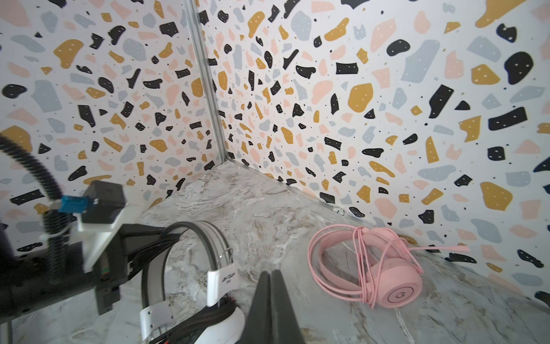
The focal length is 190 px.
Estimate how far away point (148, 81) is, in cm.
63.5
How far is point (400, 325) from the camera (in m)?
0.379
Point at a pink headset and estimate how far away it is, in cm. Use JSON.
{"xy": [396, 285], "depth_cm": 35.5}
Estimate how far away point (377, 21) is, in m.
0.381
